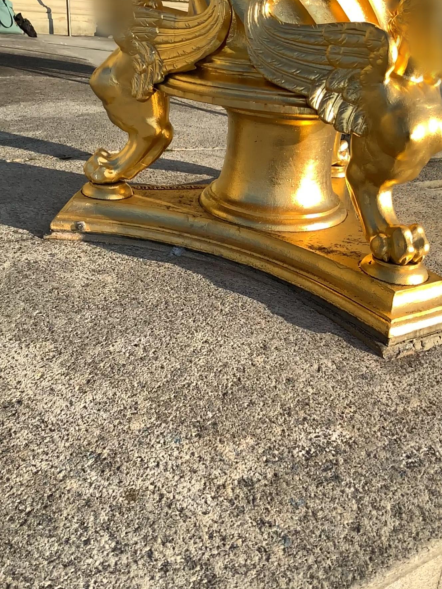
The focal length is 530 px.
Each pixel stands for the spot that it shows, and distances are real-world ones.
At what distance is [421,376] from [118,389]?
43 cm

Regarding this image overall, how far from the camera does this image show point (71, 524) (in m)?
0.51

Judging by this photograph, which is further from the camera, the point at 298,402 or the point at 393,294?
the point at 393,294

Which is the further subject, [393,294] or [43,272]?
[43,272]

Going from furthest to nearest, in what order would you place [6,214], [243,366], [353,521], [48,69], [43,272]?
[48,69] → [6,214] → [43,272] → [243,366] → [353,521]

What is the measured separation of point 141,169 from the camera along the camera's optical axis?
1.12m

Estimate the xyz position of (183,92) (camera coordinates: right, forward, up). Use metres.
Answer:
(-0.06, 0.91, 0.35)

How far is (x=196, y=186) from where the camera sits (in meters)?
1.33

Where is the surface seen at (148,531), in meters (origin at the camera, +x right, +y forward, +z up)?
(-0.07, 0.51, -0.23)

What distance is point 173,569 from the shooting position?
1.57ft

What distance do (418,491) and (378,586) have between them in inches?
4.3

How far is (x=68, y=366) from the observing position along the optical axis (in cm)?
72

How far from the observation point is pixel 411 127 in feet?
2.52

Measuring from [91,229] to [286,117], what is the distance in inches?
17.7

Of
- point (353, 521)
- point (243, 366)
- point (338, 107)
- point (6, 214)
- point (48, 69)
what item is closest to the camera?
point (353, 521)

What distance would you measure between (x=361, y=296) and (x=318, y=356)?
14 centimetres

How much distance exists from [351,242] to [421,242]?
0.54 ft

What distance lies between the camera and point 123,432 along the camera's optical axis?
0.62 m

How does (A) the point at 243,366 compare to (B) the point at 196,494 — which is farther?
(A) the point at 243,366

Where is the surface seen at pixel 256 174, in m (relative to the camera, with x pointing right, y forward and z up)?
(0.07, 1.03, 0.23)

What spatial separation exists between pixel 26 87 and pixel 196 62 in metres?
2.09

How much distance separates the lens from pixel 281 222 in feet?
3.35

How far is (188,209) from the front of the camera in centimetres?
109
